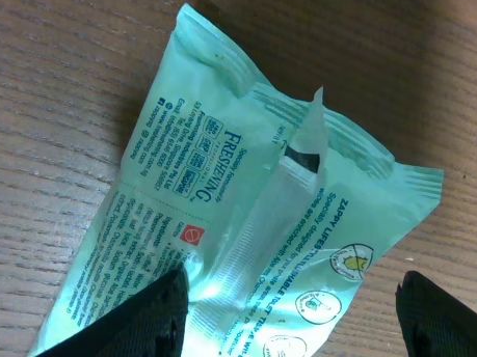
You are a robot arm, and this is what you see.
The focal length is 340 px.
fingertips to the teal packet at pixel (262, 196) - 30 millimeters
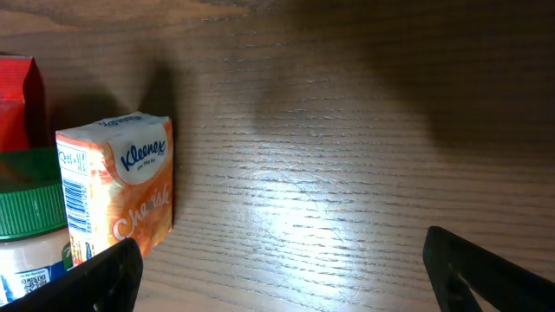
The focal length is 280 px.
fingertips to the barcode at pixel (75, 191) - 90 millimeters
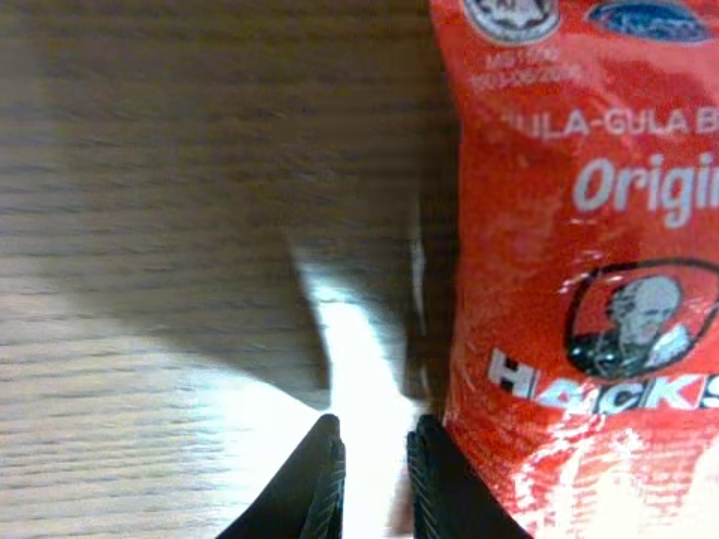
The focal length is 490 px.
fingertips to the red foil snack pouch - 50 millimeters
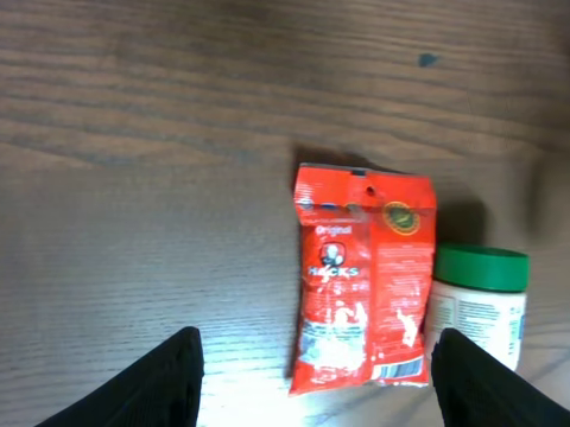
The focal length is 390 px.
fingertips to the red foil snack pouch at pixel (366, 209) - 180 millimeters
